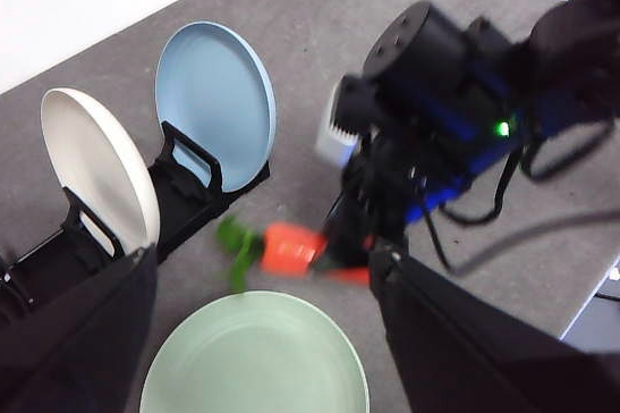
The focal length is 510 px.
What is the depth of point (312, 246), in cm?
44.7
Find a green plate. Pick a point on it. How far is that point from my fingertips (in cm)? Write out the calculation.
Where the fingertips would meet: pixel (265, 257), depth ≈ 13.3 cm
Green plate: pixel (255, 357), depth ≈ 49.8 cm
Forward = object depth − fingertip depth = 49.8 − 13.3 = 36.5 cm
Right of the fingertips ≈ -1.0 cm
Down from the fingertips ≈ 17.0 cm
Total distance = √(forward² + right² + down²) = √(36.5² + (-1.0)² + 17.0²) = 40.3 cm
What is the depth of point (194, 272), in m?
0.575
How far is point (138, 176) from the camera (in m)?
0.463
